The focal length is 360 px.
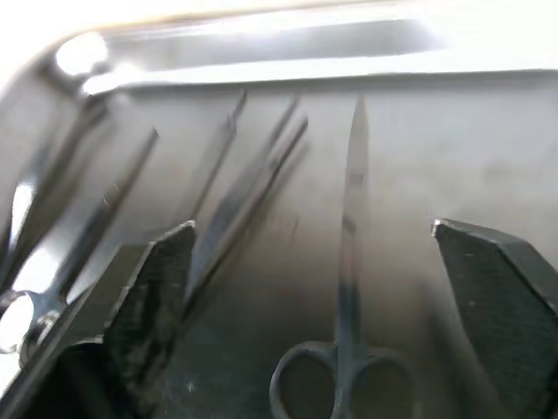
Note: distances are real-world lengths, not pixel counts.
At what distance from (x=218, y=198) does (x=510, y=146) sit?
111mm

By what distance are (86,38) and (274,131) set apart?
125mm

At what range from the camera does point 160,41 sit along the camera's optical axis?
19.1cm

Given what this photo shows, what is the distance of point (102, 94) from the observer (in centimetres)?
19.8

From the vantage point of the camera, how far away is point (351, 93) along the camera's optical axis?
6.21 inches

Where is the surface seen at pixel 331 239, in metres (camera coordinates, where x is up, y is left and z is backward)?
(-0.010, -0.018, -0.123)

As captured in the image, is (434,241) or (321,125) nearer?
(434,241)

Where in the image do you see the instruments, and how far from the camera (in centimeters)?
[96,230], 14.8 centimeters

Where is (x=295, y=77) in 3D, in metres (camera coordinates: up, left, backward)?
(0.063, -0.008, -0.171)

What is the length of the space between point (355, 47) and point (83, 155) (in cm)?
14.2

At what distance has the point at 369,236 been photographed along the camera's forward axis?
12.1 cm

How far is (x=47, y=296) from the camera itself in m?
0.13

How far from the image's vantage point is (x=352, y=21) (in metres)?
0.16

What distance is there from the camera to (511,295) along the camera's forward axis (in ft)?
0.22

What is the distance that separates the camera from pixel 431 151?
134mm

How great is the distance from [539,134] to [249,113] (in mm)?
116

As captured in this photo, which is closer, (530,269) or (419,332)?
(530,269)
